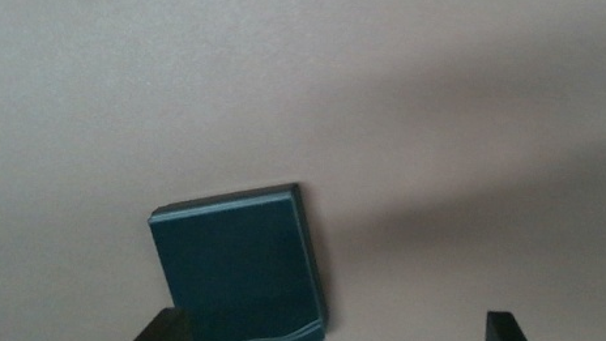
Q: How far must the fingertips go to be at the phone @ (239,272), in centimetres? Answer in a sentence.
A: The Euclidean distance from the gripper fingertips to the phone @ (239,272) is 9.8 cm.
